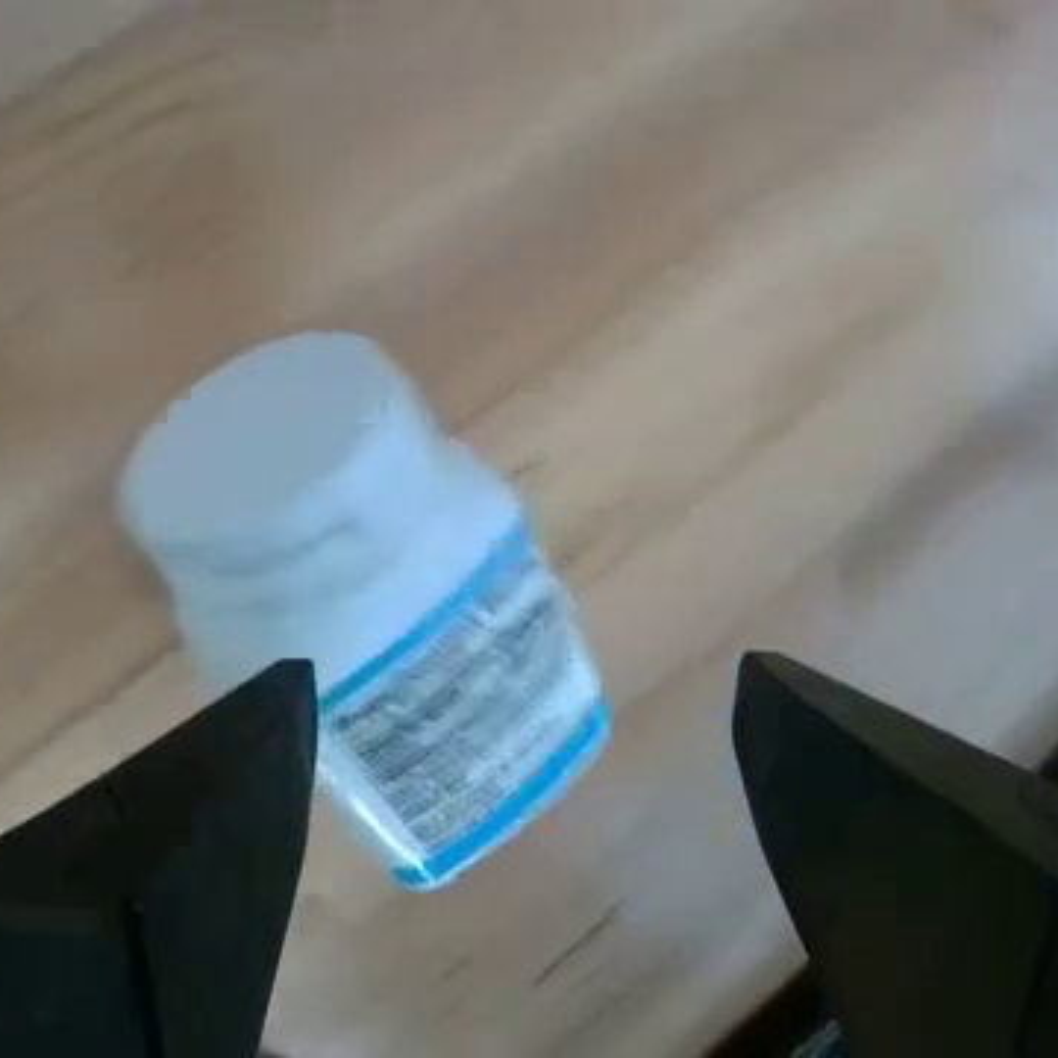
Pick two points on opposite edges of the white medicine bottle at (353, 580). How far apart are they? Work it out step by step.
Real size: about 8.5 cm
Edge pixels: (184, 396), (554, 798)
Size in the image = sqrt((554 - 184)^2 + (798 - 396)^2) = 546 px
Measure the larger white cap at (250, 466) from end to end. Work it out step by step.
Real size: about 4.4 cm
Edge pixels: (124, 520), (416, 396)
Size in the image = sqrt((416 - 124)^2 + (520 - 396)^2) = 317 px
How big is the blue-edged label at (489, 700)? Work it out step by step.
Real size: about 4.3 cm
Edge pixels: (368, 807), (575, 625)
Size in the image = sqrt((575 - 368)^2 + (807 - 625)^2) = 276 px
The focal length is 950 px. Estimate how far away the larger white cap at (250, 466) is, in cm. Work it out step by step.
Depth = focal length * real size / size in the image = 950 * 4.4 / 317 = 13.2 cm
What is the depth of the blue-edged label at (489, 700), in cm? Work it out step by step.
Depth = focal length * real size / size in the image = 950 * 4.3 / 276 = 14.8 cm
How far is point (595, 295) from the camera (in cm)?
16.8
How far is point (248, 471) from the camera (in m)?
0.12
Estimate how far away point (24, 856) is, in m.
0.06
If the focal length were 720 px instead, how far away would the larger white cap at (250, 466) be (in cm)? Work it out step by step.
Depth = focal length * real size / size in the image = 720 * 4.4 / 317 = 10.0 cm
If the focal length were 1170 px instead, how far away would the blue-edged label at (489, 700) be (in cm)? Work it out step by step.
Depth = focal length * real size / size in the image = 1170 * 4.3 / 276 = 18.2 cm
